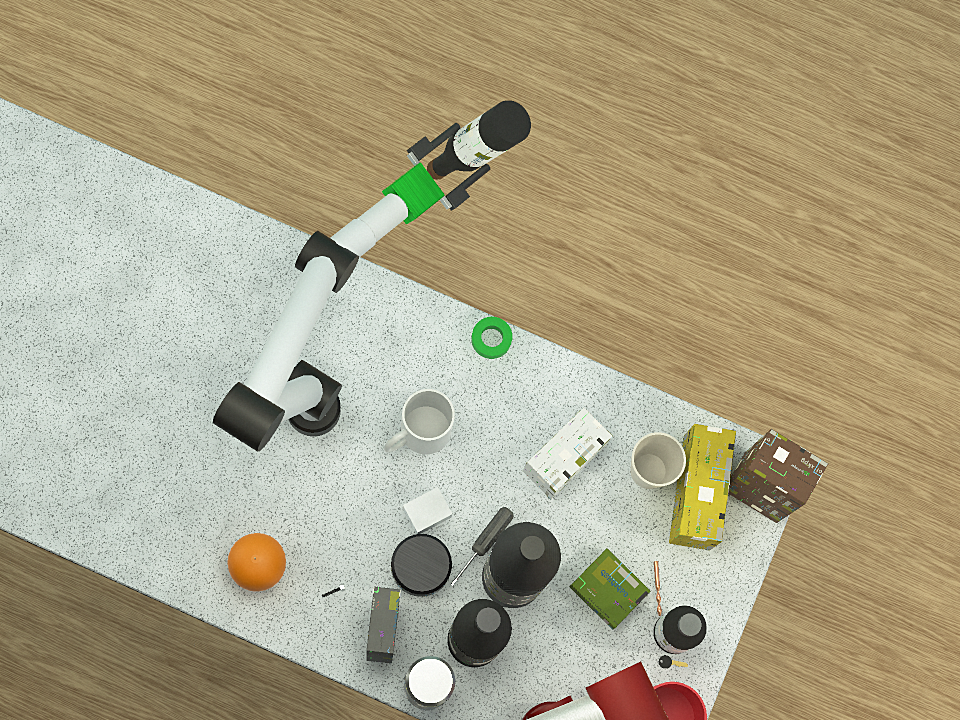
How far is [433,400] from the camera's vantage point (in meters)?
2.53

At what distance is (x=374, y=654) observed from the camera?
2.36 meters

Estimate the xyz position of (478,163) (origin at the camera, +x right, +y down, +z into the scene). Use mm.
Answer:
(-2, -274, 2492)

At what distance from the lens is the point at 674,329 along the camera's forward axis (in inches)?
132.60

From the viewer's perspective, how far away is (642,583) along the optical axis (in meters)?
2.51

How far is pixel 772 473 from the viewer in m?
2.41

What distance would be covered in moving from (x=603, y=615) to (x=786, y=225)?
1193 mm

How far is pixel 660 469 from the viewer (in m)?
2.58

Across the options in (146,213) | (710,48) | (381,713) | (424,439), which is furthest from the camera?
(710,48)

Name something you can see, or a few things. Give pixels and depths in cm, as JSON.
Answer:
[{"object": "can", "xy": [421, 565], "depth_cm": 249.0}, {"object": "box", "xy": [567, 453], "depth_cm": 250.1}]

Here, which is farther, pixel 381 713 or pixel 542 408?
pixel 381 713

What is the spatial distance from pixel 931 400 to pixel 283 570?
1.45 meters

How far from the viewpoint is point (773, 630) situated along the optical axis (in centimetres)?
324.6

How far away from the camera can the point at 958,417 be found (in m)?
3.36

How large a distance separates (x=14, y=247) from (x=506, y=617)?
911 mm

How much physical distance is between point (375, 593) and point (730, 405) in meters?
1.19

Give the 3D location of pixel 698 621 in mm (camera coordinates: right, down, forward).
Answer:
(293, 351, 2400)

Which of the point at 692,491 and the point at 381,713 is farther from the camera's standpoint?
the point at 381,713
